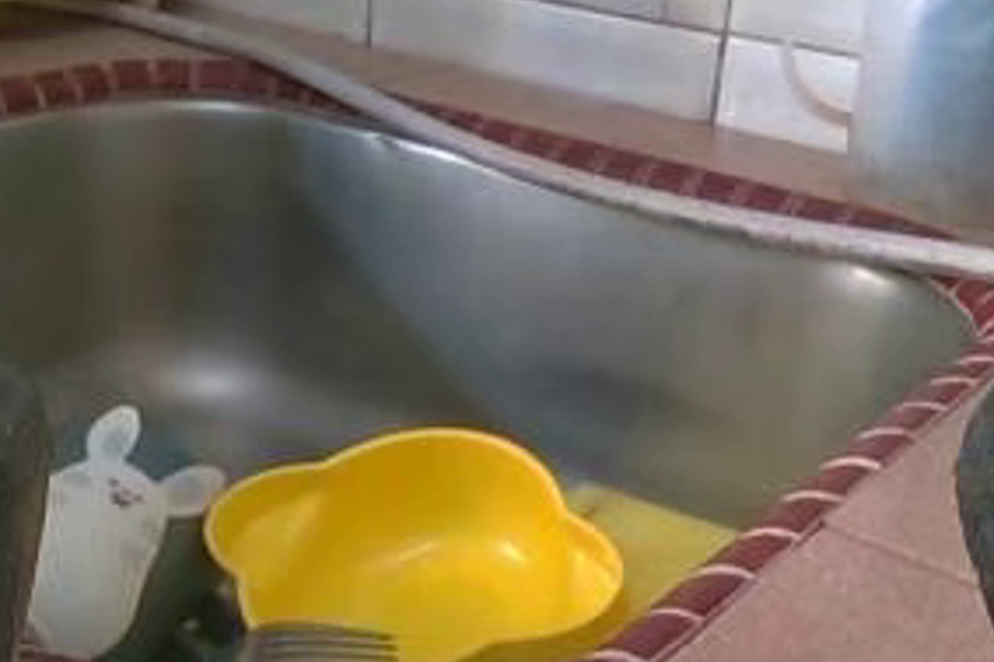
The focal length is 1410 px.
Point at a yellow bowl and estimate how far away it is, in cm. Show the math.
Position in the image: (435, 537)
Endpoints: (244, 616), (576, 516)
Apparent size = sqrt((576 - 244)^2 + (616 - 516)^2) = 347 px
True size: about 11.2 cm
Depth = focal length * true size / apparent size = 1410 * 11.2 / 347 = 45.5 cm
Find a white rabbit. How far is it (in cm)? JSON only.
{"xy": [106, 513], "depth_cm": 45.4}
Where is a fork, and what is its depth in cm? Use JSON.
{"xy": [278, 653], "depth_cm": 42.4}
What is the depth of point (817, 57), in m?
0.550
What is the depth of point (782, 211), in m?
0.492
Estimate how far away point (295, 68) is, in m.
0.621
